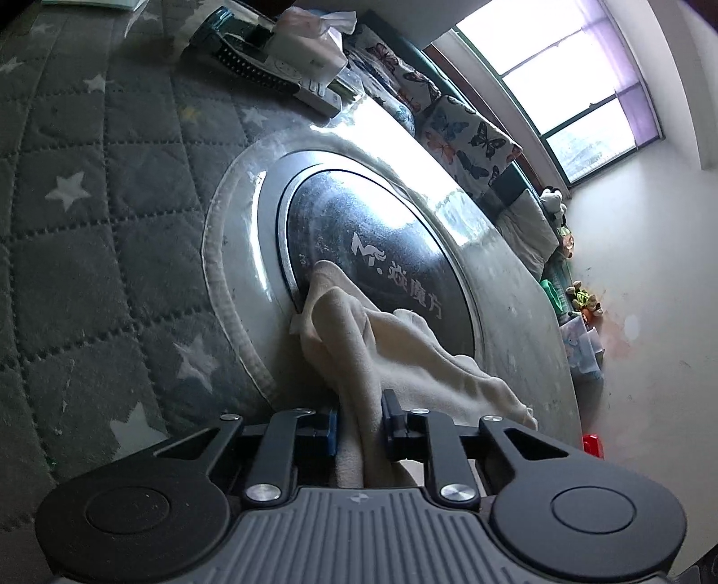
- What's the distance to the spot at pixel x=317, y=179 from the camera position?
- ~9.9 inches
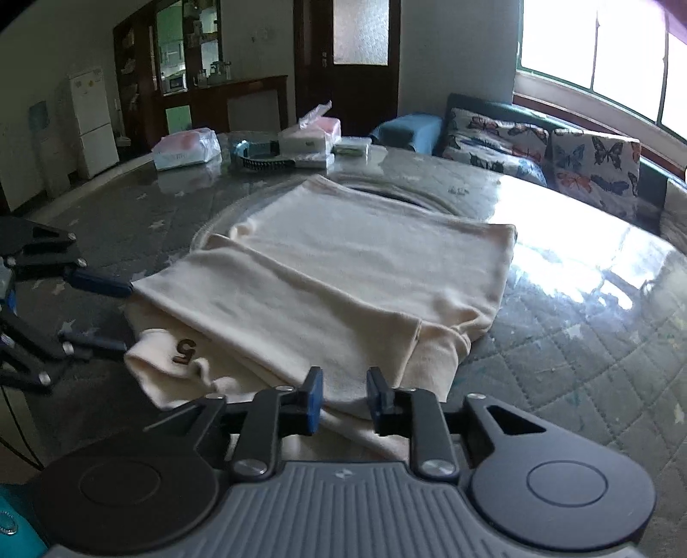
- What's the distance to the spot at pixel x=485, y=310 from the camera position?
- ~9.1 inches
